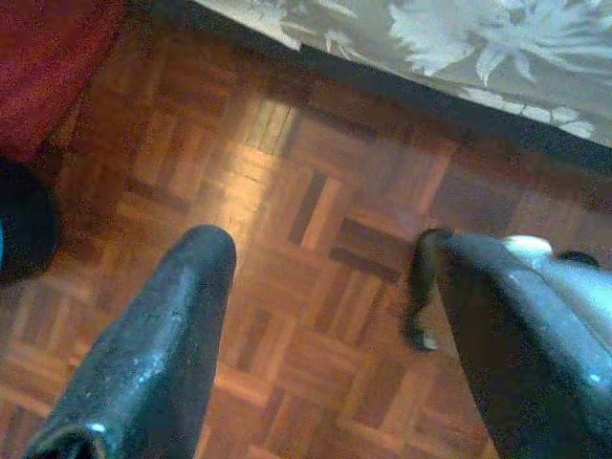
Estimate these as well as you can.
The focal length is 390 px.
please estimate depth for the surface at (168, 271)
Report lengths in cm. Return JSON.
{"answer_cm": 7.2}
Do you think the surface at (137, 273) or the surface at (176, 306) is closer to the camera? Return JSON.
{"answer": "surface at (176, 306)"}
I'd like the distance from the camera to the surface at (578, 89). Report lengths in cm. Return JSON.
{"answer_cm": 36.8}
